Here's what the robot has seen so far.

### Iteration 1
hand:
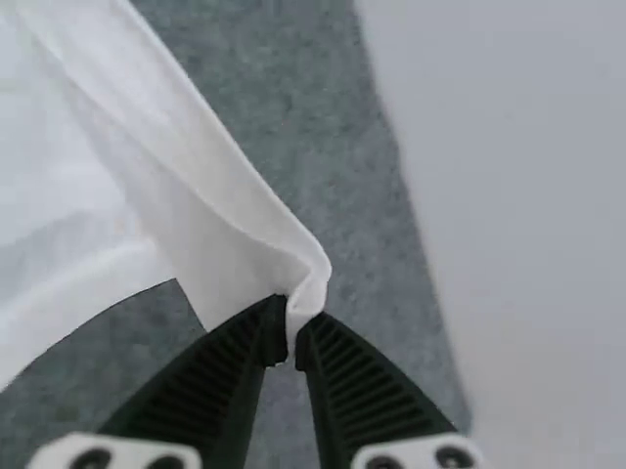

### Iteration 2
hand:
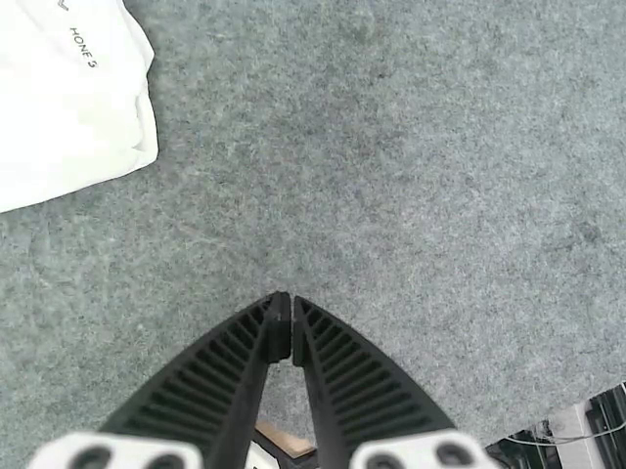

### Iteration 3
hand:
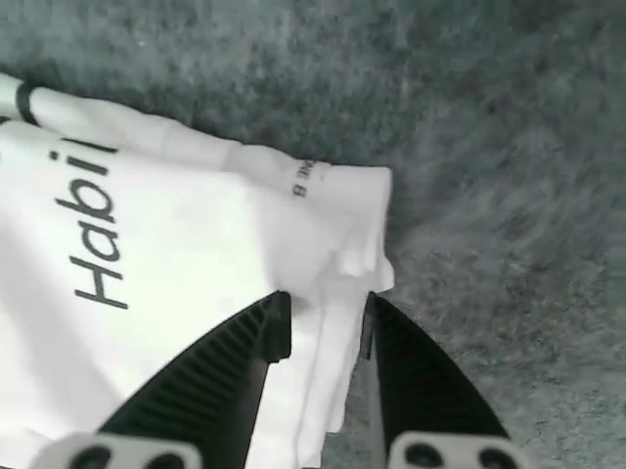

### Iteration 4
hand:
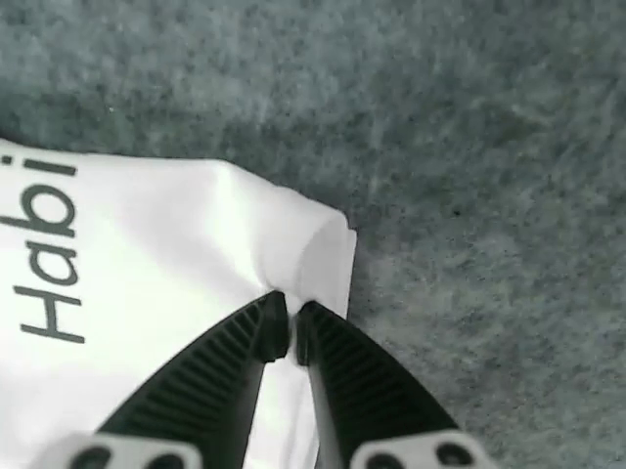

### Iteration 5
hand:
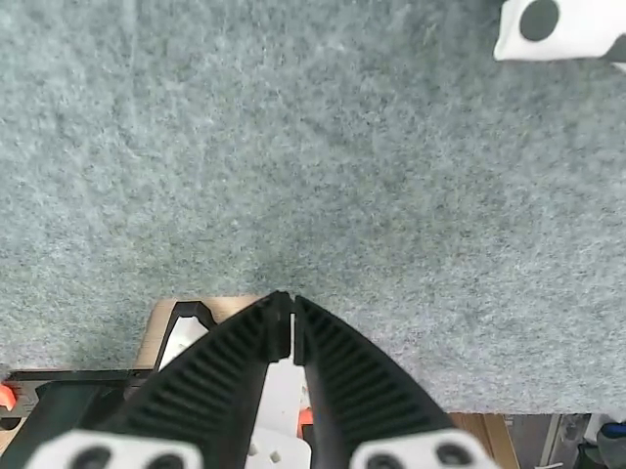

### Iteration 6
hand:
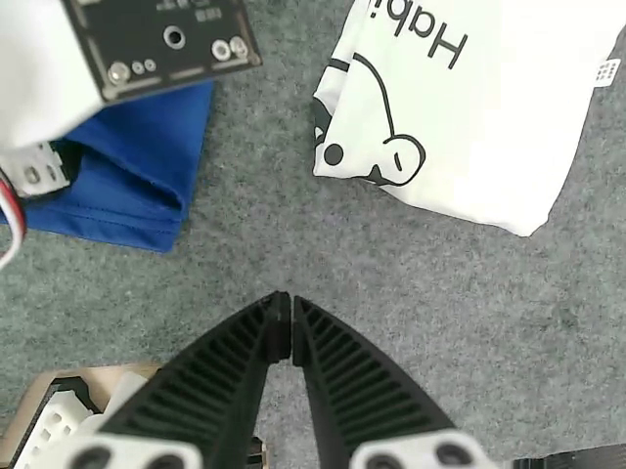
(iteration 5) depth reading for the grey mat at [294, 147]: 6.9 inches
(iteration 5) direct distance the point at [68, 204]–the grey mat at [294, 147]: 4.2 inches
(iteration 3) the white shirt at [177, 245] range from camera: 5.0 inches
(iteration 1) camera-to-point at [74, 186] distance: 7.5 inches
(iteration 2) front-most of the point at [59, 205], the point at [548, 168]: the point at [59, 205]
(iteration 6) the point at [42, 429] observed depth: 9.1 inches
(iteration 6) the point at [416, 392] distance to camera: 3.5 inches
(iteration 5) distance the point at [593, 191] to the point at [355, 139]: 3.8 inches
